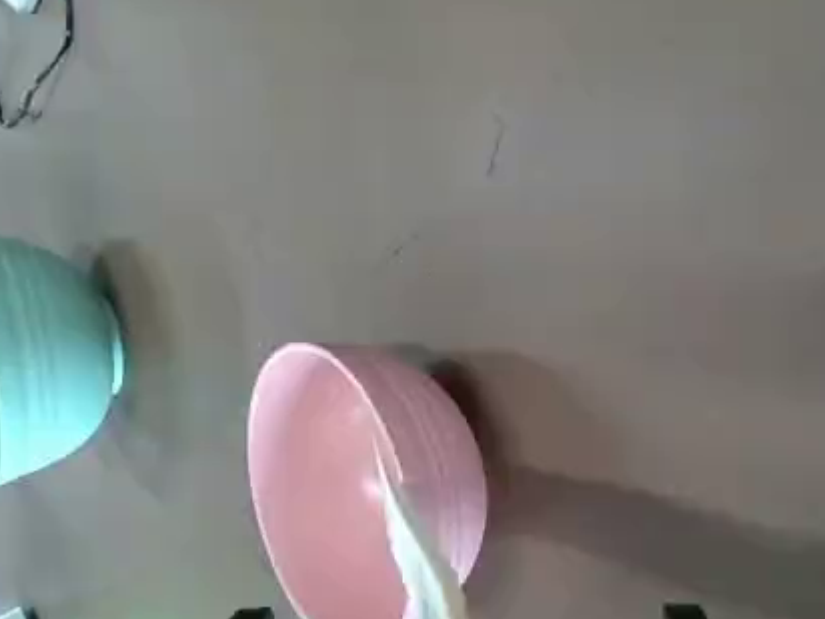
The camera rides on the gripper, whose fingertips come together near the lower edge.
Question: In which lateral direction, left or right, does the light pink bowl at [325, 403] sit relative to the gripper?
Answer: Left

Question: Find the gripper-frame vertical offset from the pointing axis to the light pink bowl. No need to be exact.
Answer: Up by 1 cm

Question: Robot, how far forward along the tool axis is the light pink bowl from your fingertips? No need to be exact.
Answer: 17 cm

